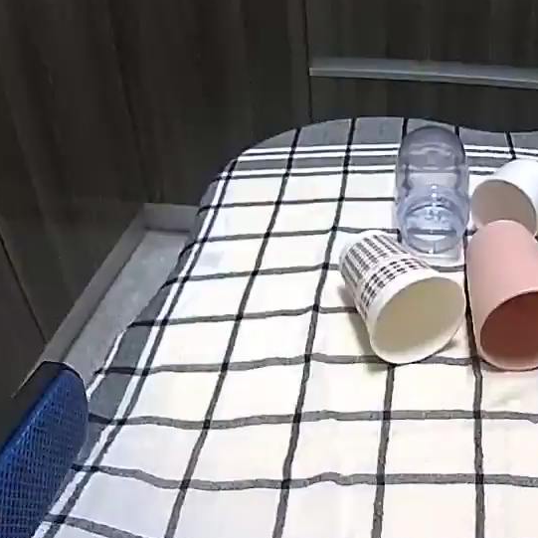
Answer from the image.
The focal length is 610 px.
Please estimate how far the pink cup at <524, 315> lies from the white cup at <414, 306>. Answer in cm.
about 8.4cm
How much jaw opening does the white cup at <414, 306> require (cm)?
about 6.6cm
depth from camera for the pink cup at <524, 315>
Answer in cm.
about 42.7cm
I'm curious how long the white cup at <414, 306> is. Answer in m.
about 0.100m
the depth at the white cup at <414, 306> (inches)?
about 16.5in
